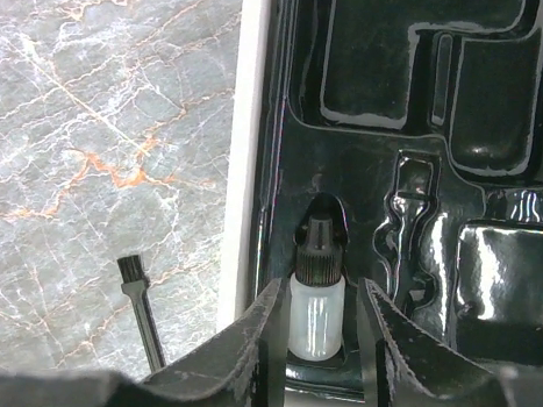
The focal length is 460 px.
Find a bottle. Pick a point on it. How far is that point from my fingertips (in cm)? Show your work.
Where the fingertips would meet: at (324, 291), depth ~ 14.9 cm
Bottle: at (318, 284), depth ~ 16.2 cm
Ahead = object depth - fingertip depth = 16.2 - 14.9 = 1.3 cm
Right of the fingertips ~ -0.3 cm
Down from the fingertips ~ -0.1 cm
Distance = sqrt(ahead**2 + right**2 + down**2) = sqrt(1.3**2 + (-0.3)**2 + (-0.1)**2) = 1.3 cm
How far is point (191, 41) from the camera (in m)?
0.21
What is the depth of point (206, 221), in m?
0.22
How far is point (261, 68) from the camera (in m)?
0.15
